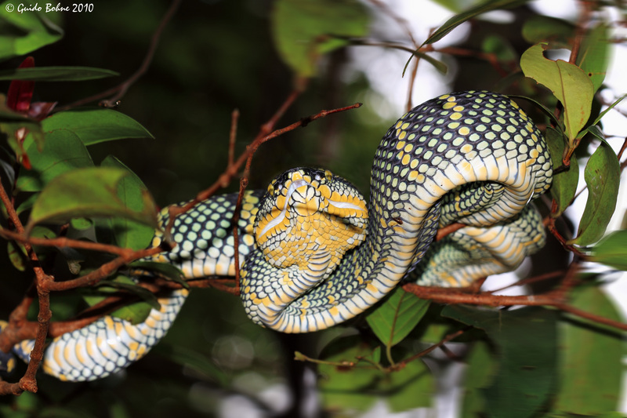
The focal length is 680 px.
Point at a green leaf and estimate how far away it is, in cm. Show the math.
Position in the image: (88, 198)
Edges: (38, 198), (150, 198)
Size in pixels = 150 - 38 = 112 px
Actual size ~ 3.7 cm
Depth = focal length * actual size / size in pixels = 680 * 3.7 / 112 = 22.5 cm
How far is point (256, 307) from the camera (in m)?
0.32
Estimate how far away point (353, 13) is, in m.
0.32
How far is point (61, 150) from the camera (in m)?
0.30
